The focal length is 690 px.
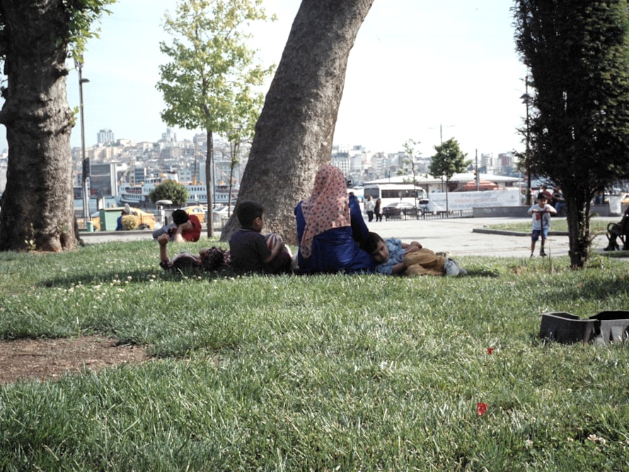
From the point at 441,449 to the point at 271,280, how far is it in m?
4.40

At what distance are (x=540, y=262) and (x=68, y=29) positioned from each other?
9.17 m

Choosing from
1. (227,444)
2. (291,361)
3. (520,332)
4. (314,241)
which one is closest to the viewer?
(227,444)

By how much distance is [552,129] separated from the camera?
9.04 metres

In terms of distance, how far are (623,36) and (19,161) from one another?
999cm

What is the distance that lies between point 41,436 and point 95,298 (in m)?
3.35

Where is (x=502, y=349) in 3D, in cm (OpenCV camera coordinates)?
(107, 65, 398)

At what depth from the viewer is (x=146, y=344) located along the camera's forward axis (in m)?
4.45

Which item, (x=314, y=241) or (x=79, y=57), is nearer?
(x=314, y=241)

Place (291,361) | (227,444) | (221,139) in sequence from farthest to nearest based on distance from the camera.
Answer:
(221,139), (291,361), (227,444)

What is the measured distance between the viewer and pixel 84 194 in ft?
133

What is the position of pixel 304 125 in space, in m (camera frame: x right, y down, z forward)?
(-0.17, -1.87, 11.75)

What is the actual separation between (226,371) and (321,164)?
28.6ft

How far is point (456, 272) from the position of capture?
787 cm

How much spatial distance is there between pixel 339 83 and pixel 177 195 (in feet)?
114

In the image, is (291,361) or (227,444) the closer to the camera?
(227,444)

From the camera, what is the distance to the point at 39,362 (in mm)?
4048

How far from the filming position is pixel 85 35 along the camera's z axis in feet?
42.1

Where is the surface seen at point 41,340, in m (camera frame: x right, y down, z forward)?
(-1.85, 0.71, 4.67)

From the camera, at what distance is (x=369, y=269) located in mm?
7759

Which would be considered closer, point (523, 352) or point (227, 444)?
point (227, 444)

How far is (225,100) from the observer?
2738 cm

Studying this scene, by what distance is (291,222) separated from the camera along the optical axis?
463 inches
